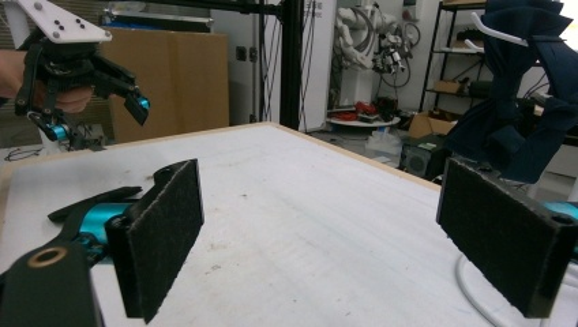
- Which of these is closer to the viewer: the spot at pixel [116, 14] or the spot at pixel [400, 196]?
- The spot at pixel [400, 196] is the nearer one.
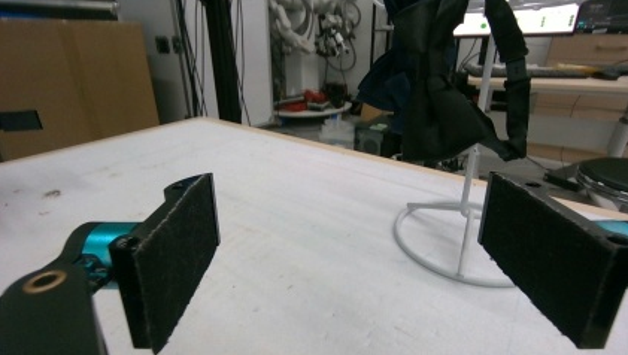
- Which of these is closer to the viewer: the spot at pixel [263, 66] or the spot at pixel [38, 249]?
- The spot at pixel [38, 249] is the nearer one.
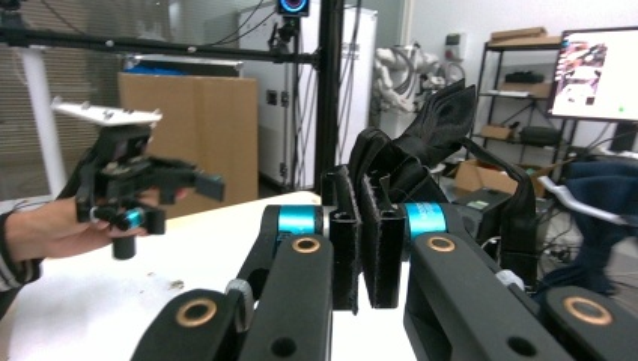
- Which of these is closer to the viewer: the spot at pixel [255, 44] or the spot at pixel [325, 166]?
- The spot at pixel [325, 166] is the nearer one.
